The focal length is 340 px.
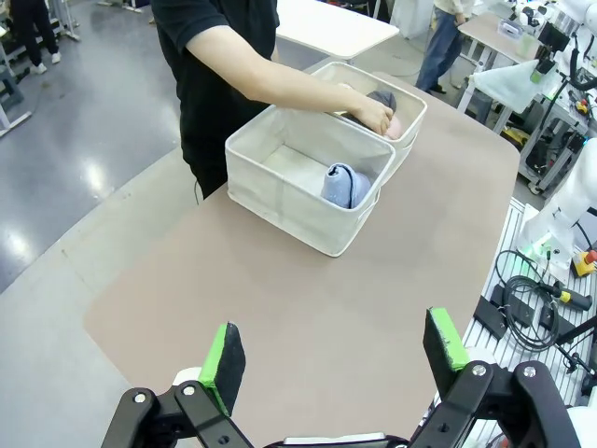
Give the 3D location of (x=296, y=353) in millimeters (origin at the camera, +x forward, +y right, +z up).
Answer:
(540, -3, -208)

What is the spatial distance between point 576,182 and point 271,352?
2.919 ft

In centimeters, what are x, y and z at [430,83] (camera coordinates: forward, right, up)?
(242.0, 107.0, 117.3)

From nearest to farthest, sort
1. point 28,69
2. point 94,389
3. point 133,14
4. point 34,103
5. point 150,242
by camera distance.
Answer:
point 94,389, point 150,242, point 34,103, point 28,69, point 133,14

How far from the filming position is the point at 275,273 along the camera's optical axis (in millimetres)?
622

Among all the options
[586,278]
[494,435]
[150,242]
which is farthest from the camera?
[150,242]

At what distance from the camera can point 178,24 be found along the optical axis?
53.9 centimetres

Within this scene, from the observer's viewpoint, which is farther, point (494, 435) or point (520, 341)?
point (520, 341)

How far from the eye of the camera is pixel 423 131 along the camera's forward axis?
36.38 inches

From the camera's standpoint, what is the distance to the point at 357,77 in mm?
822

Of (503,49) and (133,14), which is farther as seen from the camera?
(133,14)

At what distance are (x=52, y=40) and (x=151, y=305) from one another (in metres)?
3.573

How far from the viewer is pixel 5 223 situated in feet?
5.079

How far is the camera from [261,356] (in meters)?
0.531

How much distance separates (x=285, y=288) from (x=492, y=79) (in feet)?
2.525

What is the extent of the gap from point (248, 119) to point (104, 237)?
1.204m

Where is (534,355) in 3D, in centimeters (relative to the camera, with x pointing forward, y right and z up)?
(69.6, 62.4, -33.4)

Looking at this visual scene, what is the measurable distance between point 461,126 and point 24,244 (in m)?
2.216

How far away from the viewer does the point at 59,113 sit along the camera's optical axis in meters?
2.154

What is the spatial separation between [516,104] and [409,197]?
443 mm

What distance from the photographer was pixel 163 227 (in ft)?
5.407

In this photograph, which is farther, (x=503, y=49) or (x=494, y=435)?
(x=503, y=49)

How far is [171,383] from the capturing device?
1.591 feet
